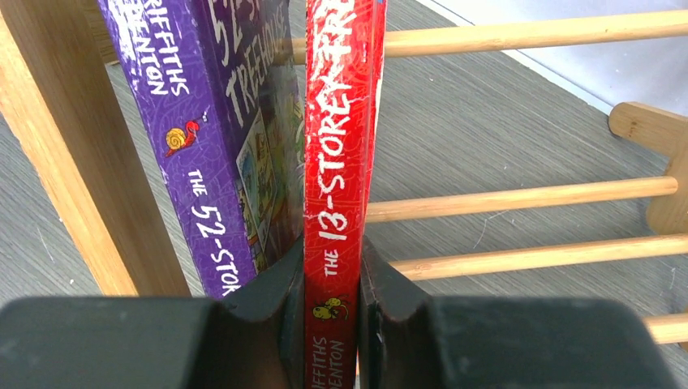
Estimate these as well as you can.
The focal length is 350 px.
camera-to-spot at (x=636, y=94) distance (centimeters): 32
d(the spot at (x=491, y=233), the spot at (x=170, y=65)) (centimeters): 29
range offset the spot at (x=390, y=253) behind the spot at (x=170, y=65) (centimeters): 22
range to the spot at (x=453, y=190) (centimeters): 31
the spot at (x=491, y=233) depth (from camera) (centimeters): 30
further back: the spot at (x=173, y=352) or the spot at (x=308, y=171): spot at (x=308, y=171)
